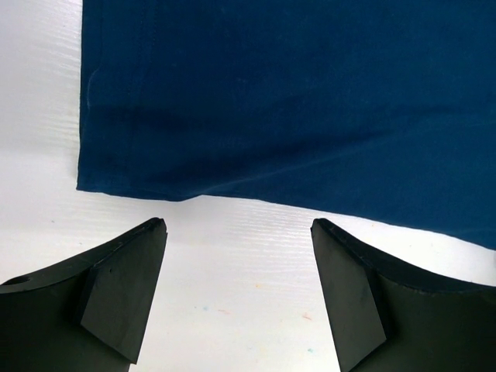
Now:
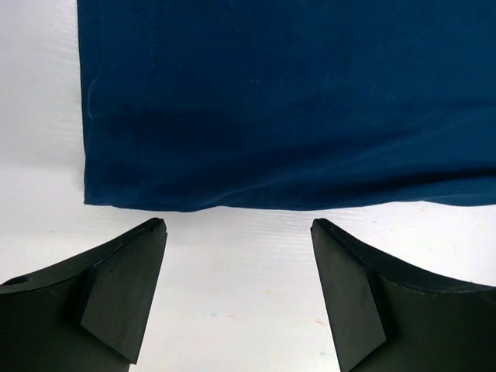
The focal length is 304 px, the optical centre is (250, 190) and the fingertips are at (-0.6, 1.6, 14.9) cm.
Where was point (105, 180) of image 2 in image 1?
[98, 168]
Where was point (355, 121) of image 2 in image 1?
[332, 122]
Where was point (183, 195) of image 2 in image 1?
[172, 185]
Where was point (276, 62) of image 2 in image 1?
[261, 64]
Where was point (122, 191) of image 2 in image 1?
[114, 179]
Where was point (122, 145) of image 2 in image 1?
[116, 134]
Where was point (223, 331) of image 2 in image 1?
[214, 325]
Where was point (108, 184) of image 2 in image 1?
[101, 171]
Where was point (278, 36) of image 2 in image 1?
[264, 40]
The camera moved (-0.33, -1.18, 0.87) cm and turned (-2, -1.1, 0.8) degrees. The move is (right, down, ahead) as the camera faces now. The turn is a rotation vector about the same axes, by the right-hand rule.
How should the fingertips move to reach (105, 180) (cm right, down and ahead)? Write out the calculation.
Same point in image 1: (98, 168)
Lens distortion: small
Corrected for the turn = (98, 168) rotated by (2, 1.1, -0.8) degrees = (104, 160)
Parallax in y = 160 - 180 = -20 px
Pixels from centre = 160 - 190 = -30 px
Depth = (focal length × move down - pixels from centre × move ahead) / parallax = (304 × (-1.18) - (-30) × 0.87) / (-20) = (-358.72 - (-26.1)) / (-20) = -332.62 / (-20) = 16.6 cm
Right of the camera = (x - centre x) × depth / focal length = (105 - 250) × 16.6 / 304 = -7.9 cm
Down from the camera = (y - centre y) × depth / focal length = (180 - 190) × 16.6 / 304 = -0.5 cm
From the fingertips = (right, down, depth) - fingertips = (-7.9, -0.5, 16.6) - (-0.6, 1.6, 14.9) = (-7.3, -2.1, 1.7) cm
If I closed now, would that point be between the fingertips? no
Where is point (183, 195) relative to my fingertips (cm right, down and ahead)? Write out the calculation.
Same point in image 1: (172, 185)
Lens distortion: small
Corrected for the turn = (172, 185) rotated by (2, 1.1, -0.8) degrees = (178, 175)
Parallax in y = 175 - 195 = -20 px
Pixels from centre = 175 - 190 = -15 px
Depth = (focal length × move down - pixels from centre × move ahead) / parallax = (304 × (-1.18) - (-15) × 0.87) / (-20) = (-358.72 - (-13.05)) / (-20) = -345.67 / (-20) = 17.3 cm
Right of the camera = (x - centre x) × depth / focal length = (183 - 250) × 17.3 / 304 = -3.8 cm
Down from the camera = (y - centre y) × depth / focal length = (195 - 190) × 17.3 / 304 = 0.3 cm
From the fingertips = (right, down, depth) - fingertips = (-3.8, 0.3, 17.3) - (-0.6, 1.6, 14.9) = (-3.2, -1.3, 2.4) cm
If I closed now, would that point be between the fingertips? no
